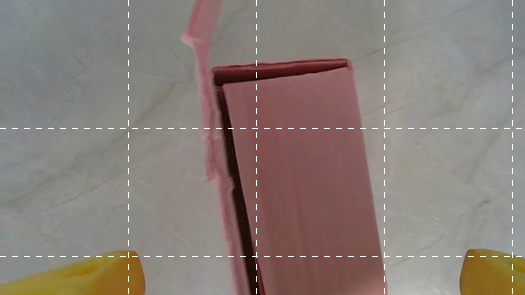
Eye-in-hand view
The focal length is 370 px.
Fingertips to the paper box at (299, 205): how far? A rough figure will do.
0.02 m
